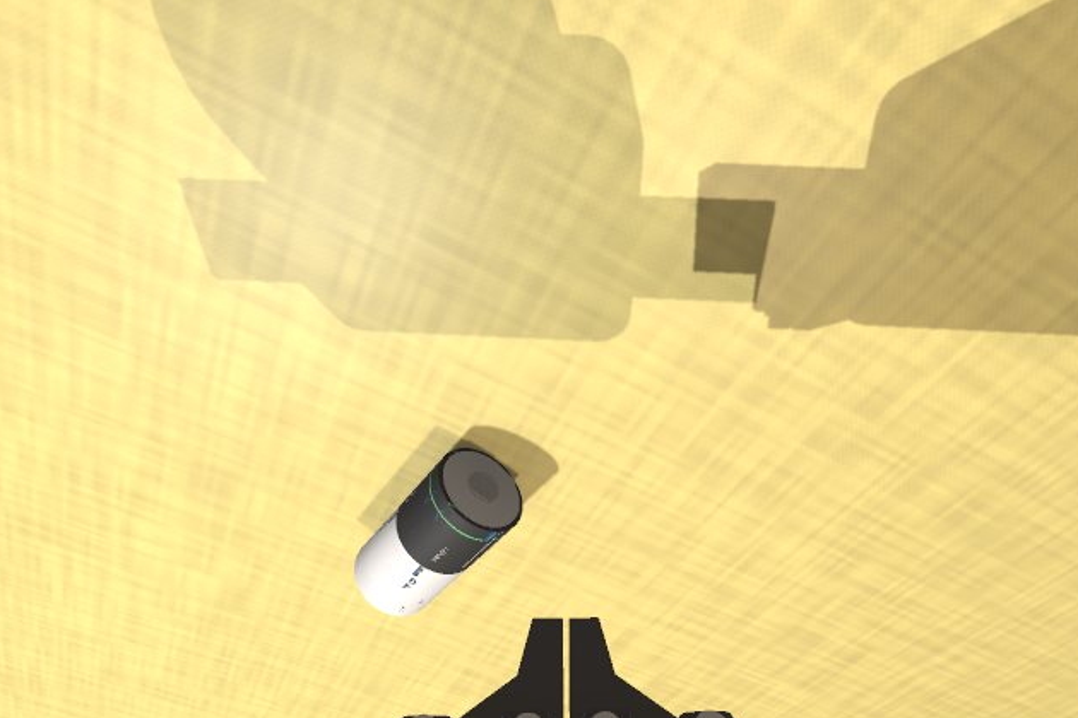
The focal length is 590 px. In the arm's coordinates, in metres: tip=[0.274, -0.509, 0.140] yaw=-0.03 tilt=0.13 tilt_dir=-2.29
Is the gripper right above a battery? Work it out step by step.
Battery: at (438, 532)
Where the gripper would land: (588, 366)
Offset right in the image: about -0.045 m
Offset up in the image: about -0.044 m
Image right, in the arm's axes = (cos(yaw), sin(yaw)) = (cos(-0.03), sin(-0.03)) = (1.000, -0.030)
Image up, in the arm's axes = (-sin(yaw), cos(yaw)) = (0.030, 1.000)
Move = offset right * image right + offset up * image up = -0.045 * (1.000, -0.030) + (-0.044) * (0.030, 1.000) = (-0.046, -0.043) m
New position = tip + move = (0.274, -0.509) + (-0.046, -0.043) = (0.228, -0.552) m
Length of the move = sqrt((-0.046)^2 + (-0.043)^2) = 0.063 m
Lined up (within 0.02 m)? 0.063 >= 0.02, so no
